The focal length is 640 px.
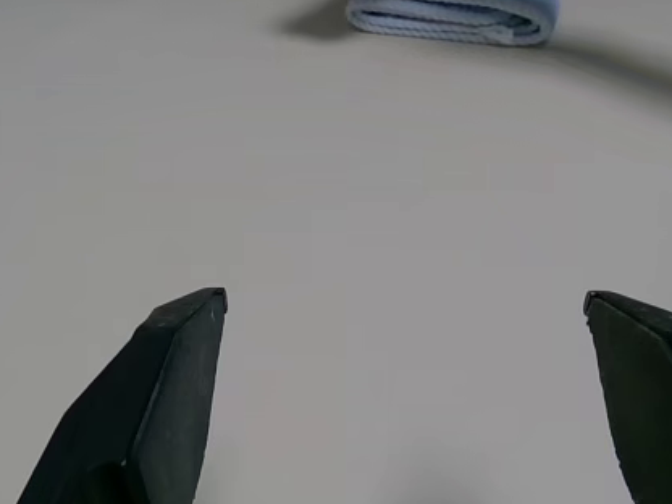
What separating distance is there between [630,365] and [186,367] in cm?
7.1

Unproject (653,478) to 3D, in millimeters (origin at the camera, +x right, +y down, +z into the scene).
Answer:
(46, 33, 89)

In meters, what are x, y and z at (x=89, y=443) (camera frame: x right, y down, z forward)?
(-0.030, 0.023, 0.077)

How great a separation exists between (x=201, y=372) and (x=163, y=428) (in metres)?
0.022

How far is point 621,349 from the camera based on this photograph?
0.340 ft

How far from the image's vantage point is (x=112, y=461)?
0.075 metres

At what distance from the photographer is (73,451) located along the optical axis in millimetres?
76

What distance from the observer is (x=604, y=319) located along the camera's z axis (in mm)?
111

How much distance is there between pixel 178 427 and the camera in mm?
94

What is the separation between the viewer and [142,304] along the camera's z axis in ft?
0.895

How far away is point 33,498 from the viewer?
70 mm

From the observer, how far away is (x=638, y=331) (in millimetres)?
98

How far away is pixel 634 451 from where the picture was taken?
0.096 m

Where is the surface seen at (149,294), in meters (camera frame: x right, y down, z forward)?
(-0.082, 0.019, 0.278)
